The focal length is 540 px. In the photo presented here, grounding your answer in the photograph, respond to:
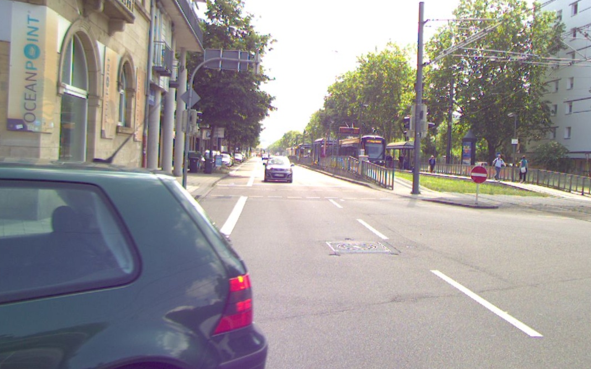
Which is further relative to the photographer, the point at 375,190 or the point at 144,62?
the point at 375,190

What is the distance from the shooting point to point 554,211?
15526 mm

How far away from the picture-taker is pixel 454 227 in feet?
38.4

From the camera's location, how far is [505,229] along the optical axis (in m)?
11.6

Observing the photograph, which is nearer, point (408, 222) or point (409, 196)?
point (408, 222)

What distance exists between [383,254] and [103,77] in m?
8.97

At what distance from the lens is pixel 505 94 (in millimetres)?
61035

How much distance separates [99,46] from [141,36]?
4.70 m

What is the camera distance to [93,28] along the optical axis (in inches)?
510

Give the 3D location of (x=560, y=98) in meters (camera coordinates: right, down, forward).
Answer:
(31.38, -9.84, 62.98)

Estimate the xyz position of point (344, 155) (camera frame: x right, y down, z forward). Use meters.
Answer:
(3.59, -2.04, 39.62)

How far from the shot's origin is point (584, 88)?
5814cm

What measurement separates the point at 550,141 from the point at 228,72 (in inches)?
1353

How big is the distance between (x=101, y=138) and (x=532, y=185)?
924 inches

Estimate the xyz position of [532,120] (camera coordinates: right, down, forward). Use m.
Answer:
(27.21, -7.05, 61.33)

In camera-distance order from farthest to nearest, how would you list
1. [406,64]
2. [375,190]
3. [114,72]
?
[406,64] > [375,190] > [114,72]

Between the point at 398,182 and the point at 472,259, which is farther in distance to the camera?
the point at 398,182

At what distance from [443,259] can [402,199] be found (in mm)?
10538

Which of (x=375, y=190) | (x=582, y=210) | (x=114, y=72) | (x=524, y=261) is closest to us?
(x=524, y=261)

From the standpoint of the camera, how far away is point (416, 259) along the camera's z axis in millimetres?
8218

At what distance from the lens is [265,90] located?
41304mm

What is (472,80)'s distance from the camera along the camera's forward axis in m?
60.7

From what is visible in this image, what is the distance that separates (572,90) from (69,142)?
60.7 meters
